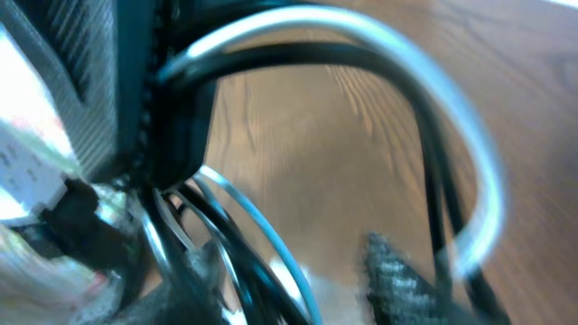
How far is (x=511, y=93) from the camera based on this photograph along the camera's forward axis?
0.365 meters

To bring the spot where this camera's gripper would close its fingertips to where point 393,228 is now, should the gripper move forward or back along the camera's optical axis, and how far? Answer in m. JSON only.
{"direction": "forward", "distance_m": 0.217}

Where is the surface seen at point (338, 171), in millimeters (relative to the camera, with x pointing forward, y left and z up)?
(402, -71, -14)

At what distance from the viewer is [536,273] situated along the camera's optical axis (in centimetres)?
23.5

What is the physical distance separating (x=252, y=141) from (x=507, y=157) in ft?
1.247

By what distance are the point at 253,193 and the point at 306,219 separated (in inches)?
4.35

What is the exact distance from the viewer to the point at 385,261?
0.079m

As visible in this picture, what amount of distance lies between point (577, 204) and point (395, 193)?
0.154 m

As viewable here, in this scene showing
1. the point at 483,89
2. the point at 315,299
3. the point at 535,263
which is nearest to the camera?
the point at 535,263

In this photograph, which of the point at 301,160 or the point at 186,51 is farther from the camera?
the point at 301,160

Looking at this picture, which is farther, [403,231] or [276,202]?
[276,202]

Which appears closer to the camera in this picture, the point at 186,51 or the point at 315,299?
the point at 186,51

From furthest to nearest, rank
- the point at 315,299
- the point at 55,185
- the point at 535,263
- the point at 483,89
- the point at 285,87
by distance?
the point at 285,87 > the point at 483,89 > the point at 55,185 > the point at 315,299 > the point at 535,263

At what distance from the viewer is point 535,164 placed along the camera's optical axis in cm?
29.3

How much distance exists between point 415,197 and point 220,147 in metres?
0.377

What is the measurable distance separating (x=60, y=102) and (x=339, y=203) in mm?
331

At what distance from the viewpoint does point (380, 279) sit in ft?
0.236

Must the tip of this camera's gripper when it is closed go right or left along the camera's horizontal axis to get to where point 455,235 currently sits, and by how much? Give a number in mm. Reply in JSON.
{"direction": "right", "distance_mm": 163}

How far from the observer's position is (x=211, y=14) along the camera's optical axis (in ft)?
0.224

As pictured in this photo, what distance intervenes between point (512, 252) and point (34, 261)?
0.519 m

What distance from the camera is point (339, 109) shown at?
49.4 cm

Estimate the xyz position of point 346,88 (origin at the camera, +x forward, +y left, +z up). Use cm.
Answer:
(52.8, -10.8, 13.2)

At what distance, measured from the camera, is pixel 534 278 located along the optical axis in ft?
0.763

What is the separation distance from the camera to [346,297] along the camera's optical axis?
28.5cm

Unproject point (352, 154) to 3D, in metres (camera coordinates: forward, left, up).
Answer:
(0.410, -0.093, 0.009)

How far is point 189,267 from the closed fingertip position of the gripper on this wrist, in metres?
0.033

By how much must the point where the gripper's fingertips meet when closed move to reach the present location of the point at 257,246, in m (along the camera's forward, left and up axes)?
(0.283, 0.036, -0.075)
